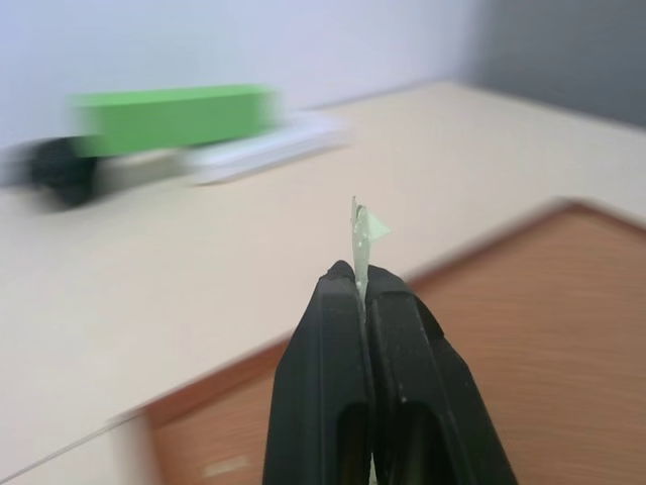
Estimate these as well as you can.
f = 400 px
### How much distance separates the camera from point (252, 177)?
0.455 metres.

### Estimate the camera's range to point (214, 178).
0.441 metres.

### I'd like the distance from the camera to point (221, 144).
0.456 metres.

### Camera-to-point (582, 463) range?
0.175 metres.

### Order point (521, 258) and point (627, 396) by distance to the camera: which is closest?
Point (627, 396).

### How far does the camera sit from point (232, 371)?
0.225 metres.

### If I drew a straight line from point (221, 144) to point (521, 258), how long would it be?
0.334 metres.

